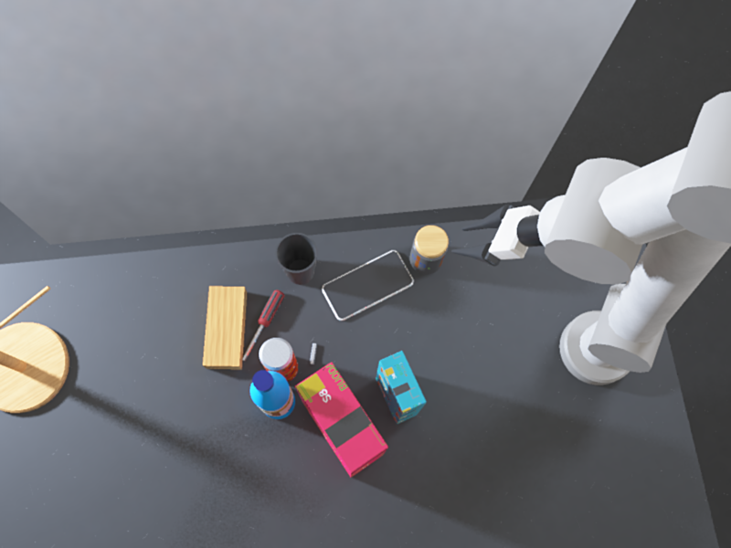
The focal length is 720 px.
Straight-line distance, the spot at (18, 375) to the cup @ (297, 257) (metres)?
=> 0.5 metres.
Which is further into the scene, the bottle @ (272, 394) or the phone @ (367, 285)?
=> The phone.
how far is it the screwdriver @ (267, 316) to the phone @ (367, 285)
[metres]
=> 0.2 metres.
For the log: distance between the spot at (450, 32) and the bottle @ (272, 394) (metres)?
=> 0.8 metres.
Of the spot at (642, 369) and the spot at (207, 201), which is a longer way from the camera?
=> The spot at (207, 201).
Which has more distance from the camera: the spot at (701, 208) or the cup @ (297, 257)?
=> The cup @ (297, 257).
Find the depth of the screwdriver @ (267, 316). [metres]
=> 1.3 metres.
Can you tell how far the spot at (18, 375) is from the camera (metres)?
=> 1.2 metres.
